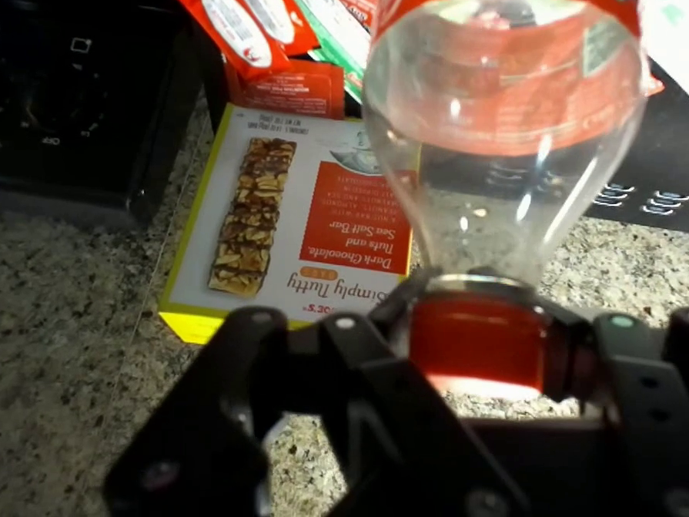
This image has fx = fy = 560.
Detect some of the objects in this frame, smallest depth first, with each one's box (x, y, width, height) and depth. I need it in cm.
1. snack bar box: [159, 105, 252, 239]; 34.4 cm
2. red condiment packet: [225, 59, 120, 60]; 36.5 cm

